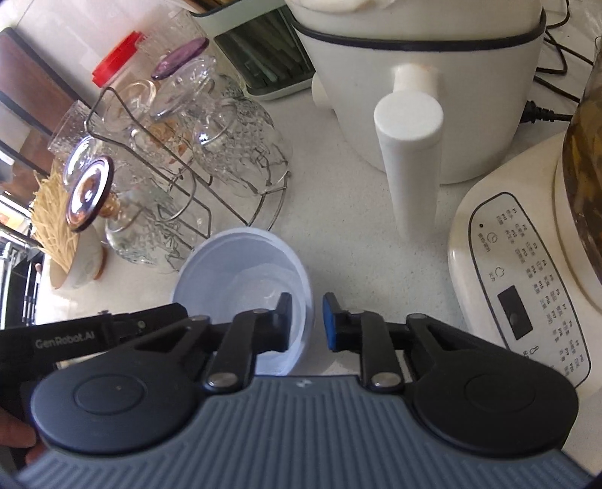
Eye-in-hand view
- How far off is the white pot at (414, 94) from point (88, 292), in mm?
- Looks like 469 mm.
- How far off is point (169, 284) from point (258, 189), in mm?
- Looks like 140 mm.
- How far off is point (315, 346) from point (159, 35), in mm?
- Looks like 377 mm.
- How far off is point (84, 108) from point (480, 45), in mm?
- Looks like 426 mm.
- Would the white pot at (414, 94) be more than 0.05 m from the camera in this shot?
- Yes
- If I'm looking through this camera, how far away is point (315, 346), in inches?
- Somewhere near 7.6 in.
